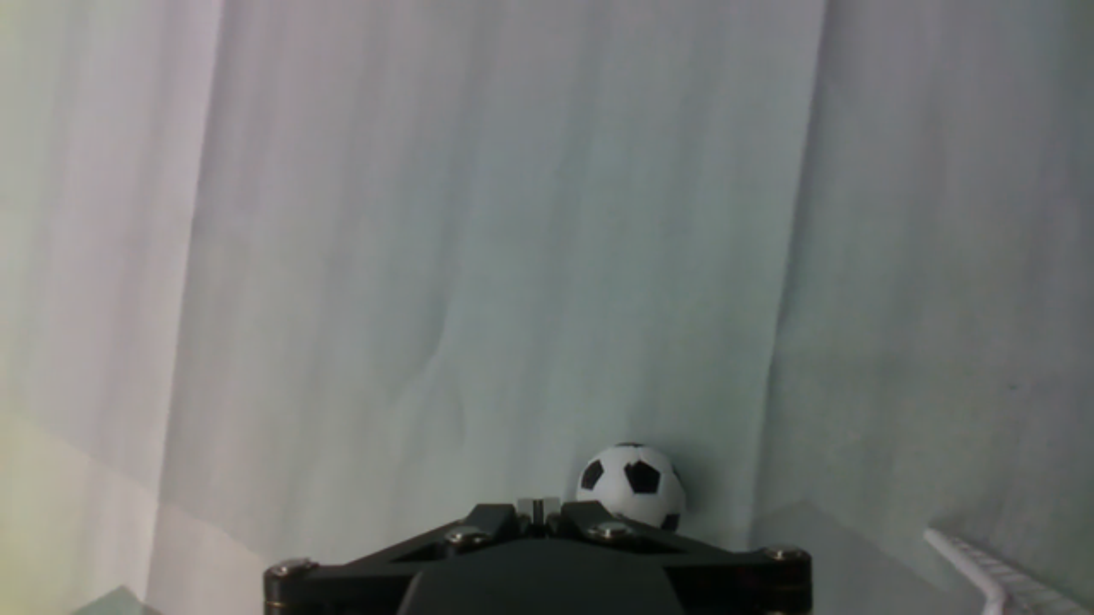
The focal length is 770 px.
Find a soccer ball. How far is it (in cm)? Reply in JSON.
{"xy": [628, 477], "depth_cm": 24.1}
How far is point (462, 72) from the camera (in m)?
0.28
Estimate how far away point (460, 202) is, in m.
0.28
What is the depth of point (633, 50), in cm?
27.0
